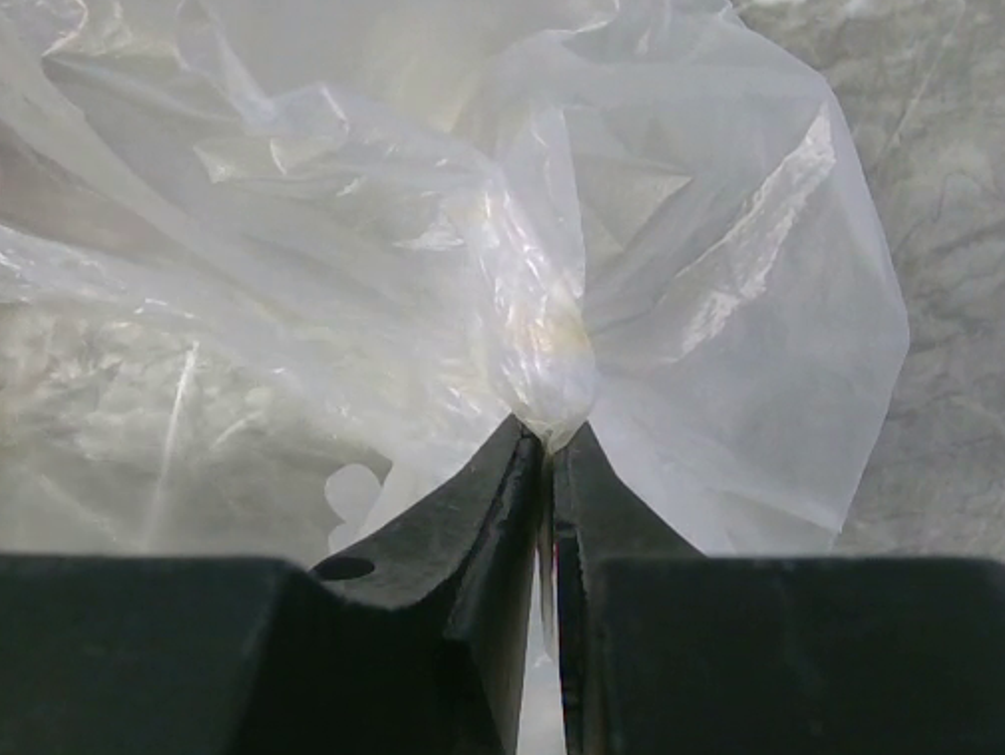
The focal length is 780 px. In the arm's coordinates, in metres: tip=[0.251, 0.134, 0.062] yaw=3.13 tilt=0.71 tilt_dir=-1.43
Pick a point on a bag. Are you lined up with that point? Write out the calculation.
Bag: at (321, 196)
Where the gripper would land if lowered straight down: (583, 368)
Error right in the picture ≈ -0.068 m
Error up in the picture ≈ 0.043 m
Picture right, in the arm's axes = (cos(yaw), sin(yaw)) = (cos(3.13), sin(3.13)) = (-1.000, 0.012)
Picture up, in the arm's axes = (-sin(yaw), cos(yaw)) = (-0.012, -1.000)
Move = error right × picture right + error up × picture up = -0.068 × (-1.000, 0.012) + 0.043 × (-0.012, -1.000) = (0.067, -0.044) m
Goal = tip + move = (0.251, 0.134) + (0.067, -0.044) = (0.318, 0.090) m
Distance to move = √(0.067² + (-0.044)²) = 0.080 m
Lined up (within 0.02 m)? 0.080 ≥ 0.02, so no
